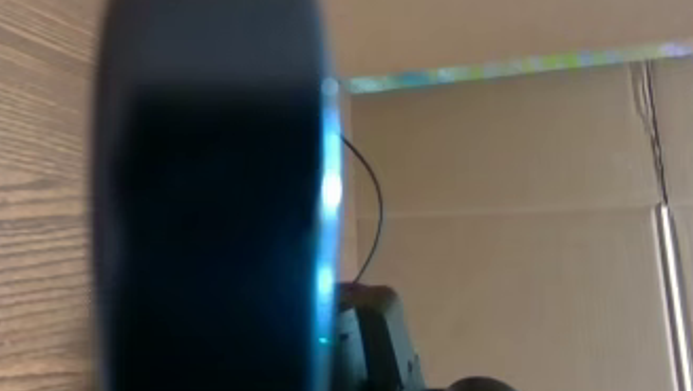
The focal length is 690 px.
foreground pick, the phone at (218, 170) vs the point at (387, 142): The phone at (218, 170)
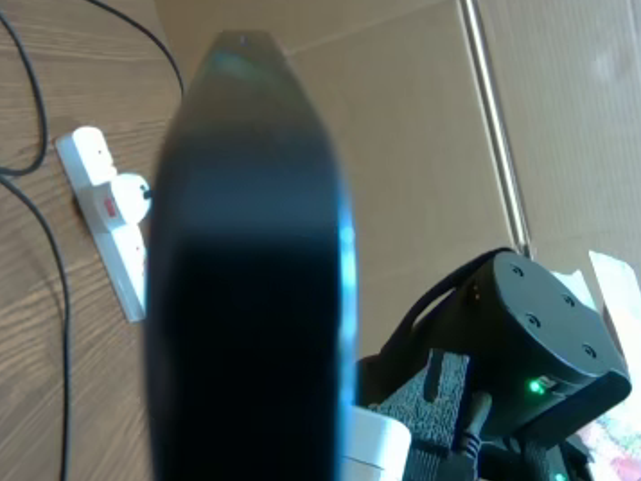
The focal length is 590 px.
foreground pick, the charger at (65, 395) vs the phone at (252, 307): The phone
